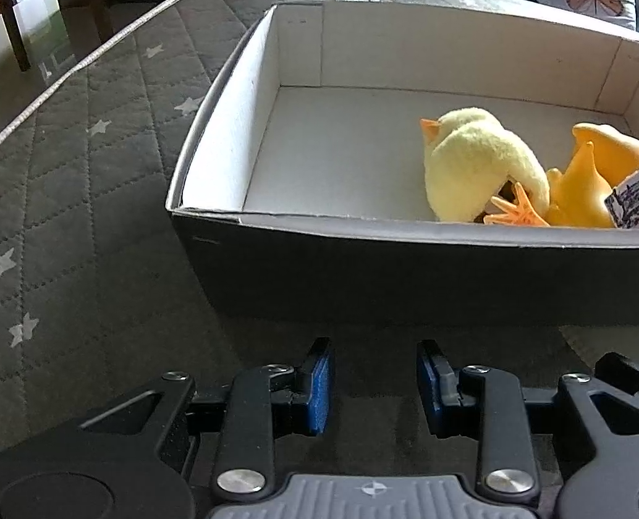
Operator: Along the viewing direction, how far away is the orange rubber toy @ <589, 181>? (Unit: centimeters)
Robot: About 19cm
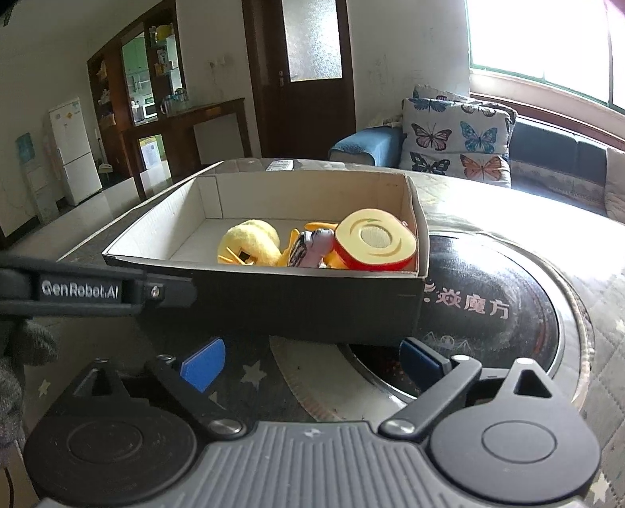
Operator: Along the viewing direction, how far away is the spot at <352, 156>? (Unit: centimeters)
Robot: About 121cm
